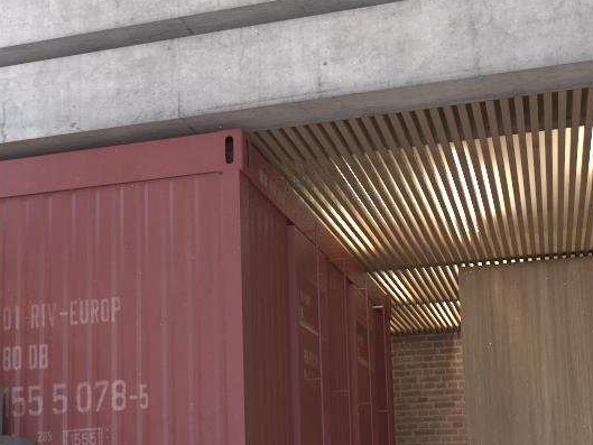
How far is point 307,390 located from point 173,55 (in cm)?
219

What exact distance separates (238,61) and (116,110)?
0.71 meters

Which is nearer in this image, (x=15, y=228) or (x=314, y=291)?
(x=15, y=228)

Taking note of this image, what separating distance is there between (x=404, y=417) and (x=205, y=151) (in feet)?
25.7

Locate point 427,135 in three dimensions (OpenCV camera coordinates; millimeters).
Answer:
(726, -475, 5605)

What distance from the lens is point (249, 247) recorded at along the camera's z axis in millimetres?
5203

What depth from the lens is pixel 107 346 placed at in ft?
16.8

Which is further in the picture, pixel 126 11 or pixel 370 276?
pixel 370 276

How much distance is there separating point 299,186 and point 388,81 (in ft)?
5.34

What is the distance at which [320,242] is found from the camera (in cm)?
691

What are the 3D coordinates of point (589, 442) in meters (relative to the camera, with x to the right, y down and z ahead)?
(2.39, 1.79, 7.95)

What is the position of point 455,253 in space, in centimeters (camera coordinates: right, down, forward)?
(134, 27, 835)

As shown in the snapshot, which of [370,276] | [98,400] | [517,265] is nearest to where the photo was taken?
[98,400]

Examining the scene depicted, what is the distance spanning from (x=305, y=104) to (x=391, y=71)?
1.53 ft

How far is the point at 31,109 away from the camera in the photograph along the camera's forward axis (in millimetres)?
5465

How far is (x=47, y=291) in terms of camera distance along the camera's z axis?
17.4 ft

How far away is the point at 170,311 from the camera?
5089 millimetres

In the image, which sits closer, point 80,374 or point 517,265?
point 80,374

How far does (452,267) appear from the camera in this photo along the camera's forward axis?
8.84 meters

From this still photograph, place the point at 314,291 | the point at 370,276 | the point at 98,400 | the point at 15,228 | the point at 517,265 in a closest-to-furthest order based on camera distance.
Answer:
the point at 98,400 → the point at 15,228 → the point at 314,291 → the point at 517,265 → the point at 370,276

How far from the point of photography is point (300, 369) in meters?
5.96

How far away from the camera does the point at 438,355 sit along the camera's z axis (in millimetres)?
12398

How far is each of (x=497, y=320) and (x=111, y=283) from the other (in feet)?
13.8
